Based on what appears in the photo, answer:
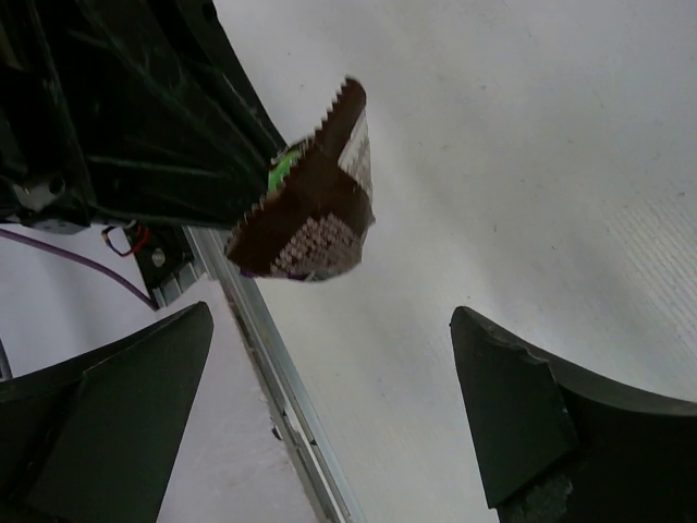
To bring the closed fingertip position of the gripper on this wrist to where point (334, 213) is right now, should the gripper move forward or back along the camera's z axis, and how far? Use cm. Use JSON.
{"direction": "back", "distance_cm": 2.6}

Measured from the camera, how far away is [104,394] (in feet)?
0.278

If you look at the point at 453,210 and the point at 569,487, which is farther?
the point at 453,210

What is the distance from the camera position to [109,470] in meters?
0.087

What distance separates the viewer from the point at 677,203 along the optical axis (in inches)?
8.99

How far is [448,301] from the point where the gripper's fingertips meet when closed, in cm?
16.5

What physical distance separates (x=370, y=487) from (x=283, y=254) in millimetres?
270

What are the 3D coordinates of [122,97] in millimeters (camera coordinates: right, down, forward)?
(-73, -55, 137)

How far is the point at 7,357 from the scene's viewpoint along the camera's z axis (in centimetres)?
68.4

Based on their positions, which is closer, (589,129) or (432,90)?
(589,129)

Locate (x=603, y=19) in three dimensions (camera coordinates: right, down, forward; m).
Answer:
(0.149, -0.145, 0.246)

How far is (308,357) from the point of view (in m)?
0.359

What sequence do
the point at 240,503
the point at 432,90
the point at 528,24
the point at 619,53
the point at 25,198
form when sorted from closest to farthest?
the point at 25,198 < the point at 619,53 < the point at 528,24 < the point at 432,90 < the point at 240,503

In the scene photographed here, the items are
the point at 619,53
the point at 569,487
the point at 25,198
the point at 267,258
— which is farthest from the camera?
the point at 619,53

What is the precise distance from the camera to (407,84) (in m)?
0.311

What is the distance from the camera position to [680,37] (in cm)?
22.8

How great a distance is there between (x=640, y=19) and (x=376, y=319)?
0.806 feet

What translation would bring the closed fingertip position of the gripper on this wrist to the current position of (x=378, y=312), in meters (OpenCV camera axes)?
(0.029, 0.017, 0.175)

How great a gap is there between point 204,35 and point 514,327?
0.234 metres

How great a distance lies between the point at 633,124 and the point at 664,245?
70 mm

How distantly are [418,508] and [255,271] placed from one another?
26.3 centimetres

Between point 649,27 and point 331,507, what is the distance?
0.396 meters

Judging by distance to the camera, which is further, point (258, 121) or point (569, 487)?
point (258, 121)

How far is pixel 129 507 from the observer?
9.5cm

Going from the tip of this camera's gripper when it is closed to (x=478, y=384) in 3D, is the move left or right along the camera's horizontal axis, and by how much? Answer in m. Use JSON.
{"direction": "right", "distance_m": 0.043}

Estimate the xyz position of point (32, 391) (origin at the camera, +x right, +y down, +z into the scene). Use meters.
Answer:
(-0.055, 0.022, 0.073)

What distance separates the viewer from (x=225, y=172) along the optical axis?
14.6 cm
